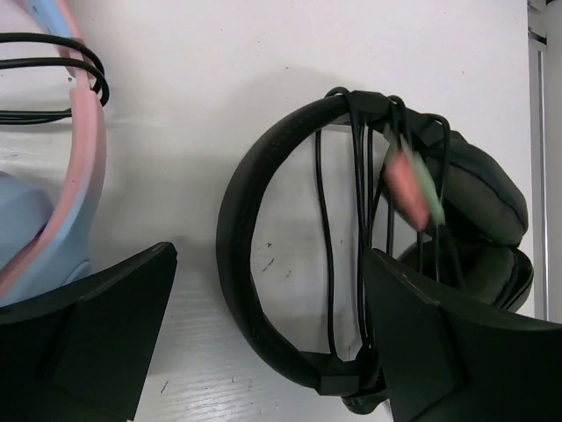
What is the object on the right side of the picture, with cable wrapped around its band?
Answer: It is a pair of black over-ear headphones.
Find the distance between the point at <262, 397> and the camera. Measure in inches. Number only.
Answer: 7.5
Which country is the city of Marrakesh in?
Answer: Morocco
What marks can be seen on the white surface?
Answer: The white surface has small dark specks and scratches scattered over it.
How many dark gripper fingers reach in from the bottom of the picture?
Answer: Two dark gripper fingers are visible.
Which object lies further away from the lens, the point at <320, 89> or the point at <192, 43>?
Answer: point at <320, 89>
